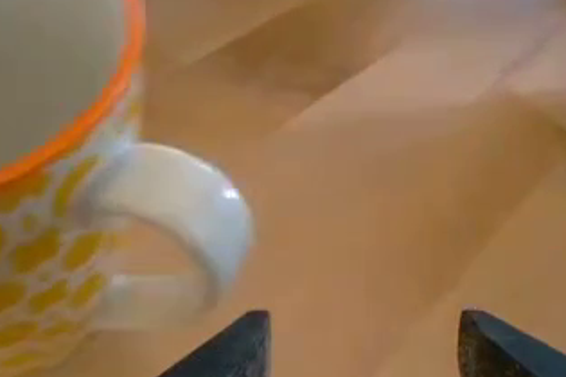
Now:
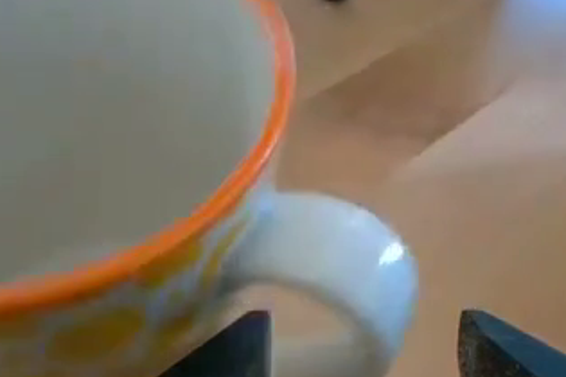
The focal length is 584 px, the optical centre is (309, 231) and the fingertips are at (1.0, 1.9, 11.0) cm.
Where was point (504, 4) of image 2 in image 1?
out of view
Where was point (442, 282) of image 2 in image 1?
[316, 224]
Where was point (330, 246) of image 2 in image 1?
[175, 184]
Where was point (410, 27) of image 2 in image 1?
out of view
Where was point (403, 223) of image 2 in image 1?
[287, 170]
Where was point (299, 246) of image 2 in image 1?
[148, 184]
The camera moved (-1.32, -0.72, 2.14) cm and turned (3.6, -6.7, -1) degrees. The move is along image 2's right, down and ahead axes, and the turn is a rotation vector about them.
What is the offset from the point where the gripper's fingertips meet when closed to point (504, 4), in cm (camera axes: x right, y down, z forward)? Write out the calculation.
Match in image 1: out of view, so can't triangulate
Depth: about 30.8 cm
Right of the camera: about 10.4 cm
Down from the camera: about -12.1 cm
From the fingertips = (right, down, depth) - fingertips = (10.4, -12.1, 30.8) - (1.0, 1.9, 11.0) = (9.4, -14.0, 19.8) cm
Would closing now pinch that exact spot? no
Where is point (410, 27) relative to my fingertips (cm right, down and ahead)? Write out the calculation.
Match in image 1: out of view, so can't triangulate
Depth: about 28.2 cm
Right of the camera = (x - centre x) * depth / focal length = (410 - 309) * 28.2 / 584 = 4.9 cm
Down from the camera = (y - centre y) * depth / focal length = (27 - 231) * 28.2 / 584 = -9.9 cm
From the fingertips = (right, down, depth) - fingertips = (4.9, -9.9, 28.2) - (1.0, 1.9, 11.0) = (3.9, -11.8, 17.2) cm
Would closing now pinch that exact spot? no
